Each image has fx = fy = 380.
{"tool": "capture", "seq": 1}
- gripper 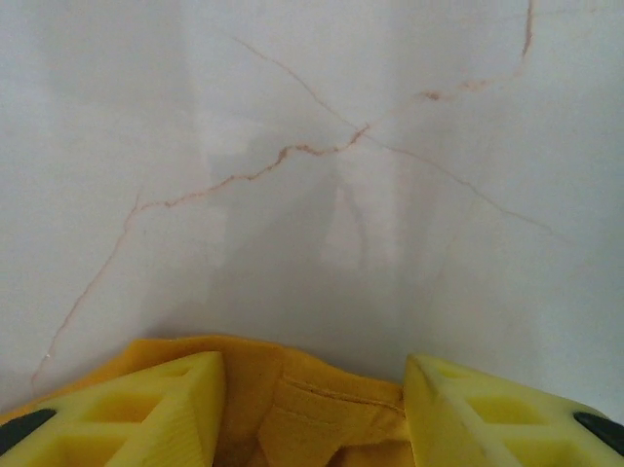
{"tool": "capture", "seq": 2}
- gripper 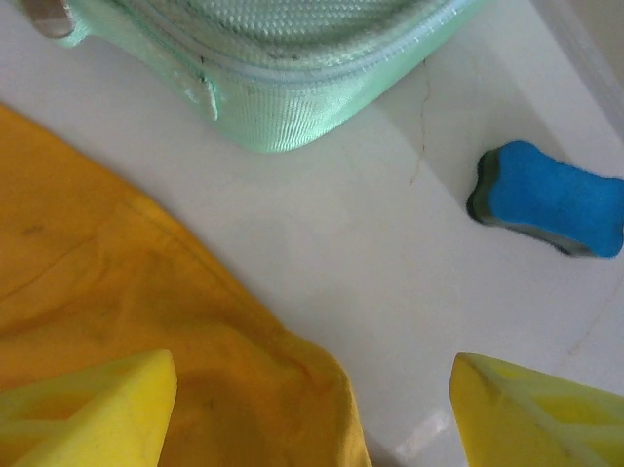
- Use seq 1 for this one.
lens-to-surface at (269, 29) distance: 8.5cm
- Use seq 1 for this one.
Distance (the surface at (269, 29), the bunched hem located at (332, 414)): 9.2cm
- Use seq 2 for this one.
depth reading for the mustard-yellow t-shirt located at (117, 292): 15.8cm
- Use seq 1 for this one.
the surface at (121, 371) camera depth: 8.7cm
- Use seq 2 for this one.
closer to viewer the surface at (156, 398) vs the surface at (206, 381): The surface at (156, 398)
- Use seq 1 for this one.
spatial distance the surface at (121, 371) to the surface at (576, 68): 13.0cm
